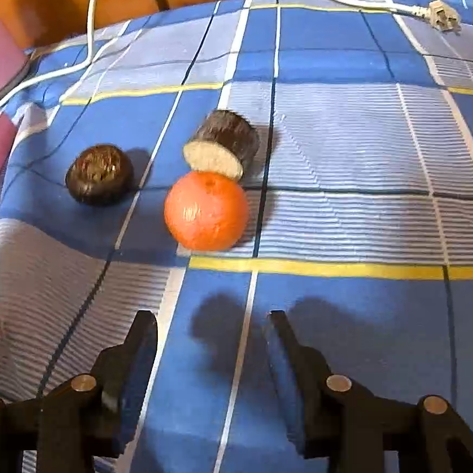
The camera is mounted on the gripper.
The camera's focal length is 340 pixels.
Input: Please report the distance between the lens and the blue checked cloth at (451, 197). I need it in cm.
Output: 14.7 centimeters
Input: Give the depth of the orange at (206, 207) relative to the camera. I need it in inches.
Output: 5.6 inches
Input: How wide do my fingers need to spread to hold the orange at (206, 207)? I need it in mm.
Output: 38 millimeters
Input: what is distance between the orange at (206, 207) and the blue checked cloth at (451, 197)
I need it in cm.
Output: 13.3 centimeters
